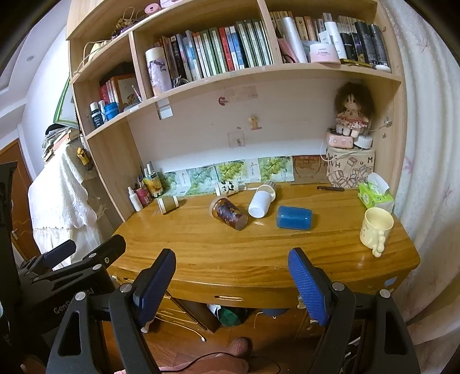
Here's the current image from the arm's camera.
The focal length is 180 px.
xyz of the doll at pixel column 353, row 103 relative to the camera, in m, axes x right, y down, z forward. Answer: (0.432, -0.356, 0.450)
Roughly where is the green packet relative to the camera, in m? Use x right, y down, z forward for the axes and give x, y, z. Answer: (0.440, -0.024, 0.447)
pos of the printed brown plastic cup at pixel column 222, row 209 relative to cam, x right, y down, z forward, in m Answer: (-0.031, 0.021, 0.553)
